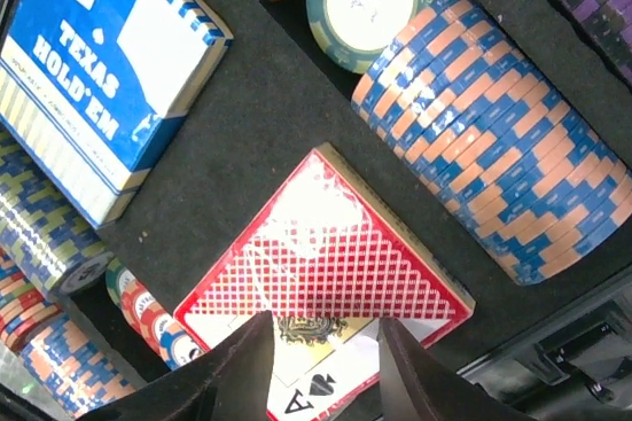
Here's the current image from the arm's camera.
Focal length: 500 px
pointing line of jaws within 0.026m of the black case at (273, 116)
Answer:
nope
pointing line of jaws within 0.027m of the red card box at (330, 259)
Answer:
yep
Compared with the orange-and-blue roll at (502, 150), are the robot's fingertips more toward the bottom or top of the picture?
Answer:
bottom
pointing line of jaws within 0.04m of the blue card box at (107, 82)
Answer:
nope
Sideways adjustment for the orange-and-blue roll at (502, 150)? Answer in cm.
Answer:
right: 4.2cm
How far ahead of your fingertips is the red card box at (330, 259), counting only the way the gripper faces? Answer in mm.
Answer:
around 16mm
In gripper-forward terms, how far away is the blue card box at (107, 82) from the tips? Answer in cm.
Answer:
around 6.4cm
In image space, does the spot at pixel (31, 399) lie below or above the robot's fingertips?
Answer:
below
